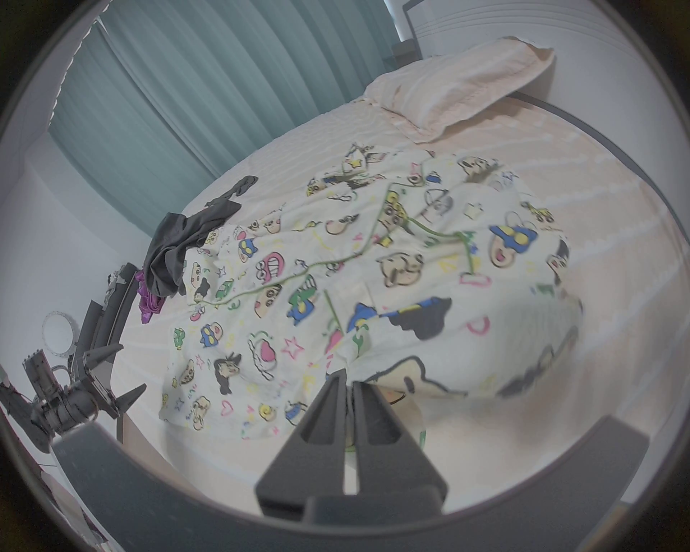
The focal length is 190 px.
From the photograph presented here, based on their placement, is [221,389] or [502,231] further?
[221,389]

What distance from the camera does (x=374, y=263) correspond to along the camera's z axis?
17.0 centimetres

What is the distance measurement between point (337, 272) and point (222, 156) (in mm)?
1749

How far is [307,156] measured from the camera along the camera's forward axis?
0.458 metres

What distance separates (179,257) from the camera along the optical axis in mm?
359

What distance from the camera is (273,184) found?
44.3 cm

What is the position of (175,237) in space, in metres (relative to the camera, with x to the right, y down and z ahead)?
(-0.456, -0.103, 0.389)

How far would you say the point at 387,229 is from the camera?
0.633 feet

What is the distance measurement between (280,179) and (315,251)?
35.1 cm

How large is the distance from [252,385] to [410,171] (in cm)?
32.4

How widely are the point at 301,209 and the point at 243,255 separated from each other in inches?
5.03

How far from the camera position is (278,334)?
0.191 meters

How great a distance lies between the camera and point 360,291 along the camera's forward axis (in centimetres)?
17.2

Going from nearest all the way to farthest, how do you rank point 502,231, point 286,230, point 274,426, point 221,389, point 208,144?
point 502,231
point 274,426
point 221,389
point 286,230
point 208,144

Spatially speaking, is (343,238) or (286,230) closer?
(343,238)

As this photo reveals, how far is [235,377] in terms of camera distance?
0.596 feet

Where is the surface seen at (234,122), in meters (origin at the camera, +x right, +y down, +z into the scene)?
(-0.819, -1.146, 1.012)

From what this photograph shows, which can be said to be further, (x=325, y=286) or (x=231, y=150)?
(x=231, y=150)

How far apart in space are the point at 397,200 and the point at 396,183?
21mm

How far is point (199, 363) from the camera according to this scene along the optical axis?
0.724 ft

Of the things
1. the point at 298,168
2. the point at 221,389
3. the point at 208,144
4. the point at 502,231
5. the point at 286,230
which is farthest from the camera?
the point at 208,144

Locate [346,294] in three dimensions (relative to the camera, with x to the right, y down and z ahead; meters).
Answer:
(0.002, 0.017, 0.174)

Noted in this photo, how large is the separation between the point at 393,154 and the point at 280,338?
29.5cm
